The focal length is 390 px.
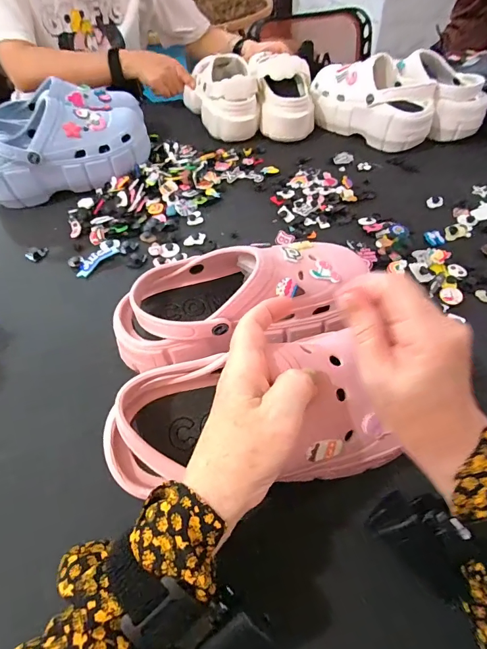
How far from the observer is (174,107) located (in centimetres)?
90.9

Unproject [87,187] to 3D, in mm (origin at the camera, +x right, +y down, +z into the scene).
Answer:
(-249, -217, 621)

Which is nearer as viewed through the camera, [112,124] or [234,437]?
[234,437]

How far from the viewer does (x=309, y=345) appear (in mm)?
281

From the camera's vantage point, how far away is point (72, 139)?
58.0 centimetres

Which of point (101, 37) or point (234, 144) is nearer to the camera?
point (234, 144)

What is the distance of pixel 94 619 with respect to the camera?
196mm

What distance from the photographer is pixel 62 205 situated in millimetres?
633

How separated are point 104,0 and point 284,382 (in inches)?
41.14

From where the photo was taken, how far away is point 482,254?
519mm

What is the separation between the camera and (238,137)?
727mm

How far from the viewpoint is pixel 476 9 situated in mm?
1131

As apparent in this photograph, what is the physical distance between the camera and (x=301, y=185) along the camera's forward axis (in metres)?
0.64

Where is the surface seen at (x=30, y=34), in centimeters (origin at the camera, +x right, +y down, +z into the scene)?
(-44.2, -60.1, 81.0)

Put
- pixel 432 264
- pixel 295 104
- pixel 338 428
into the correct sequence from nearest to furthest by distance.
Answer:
pixel 338 428
pixel 432 264
pixel 295 104

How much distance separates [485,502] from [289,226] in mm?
434

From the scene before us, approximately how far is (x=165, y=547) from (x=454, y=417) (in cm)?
17.5

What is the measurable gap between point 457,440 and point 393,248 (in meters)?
0.35

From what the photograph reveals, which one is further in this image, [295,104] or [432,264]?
[295,104]

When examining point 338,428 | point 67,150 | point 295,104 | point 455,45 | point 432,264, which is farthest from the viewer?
point 455,45

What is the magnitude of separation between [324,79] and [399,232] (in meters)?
0.40

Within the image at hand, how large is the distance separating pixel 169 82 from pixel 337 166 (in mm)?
408

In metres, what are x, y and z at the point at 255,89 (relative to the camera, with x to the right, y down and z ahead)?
(0.022, -0.429, 0.713)
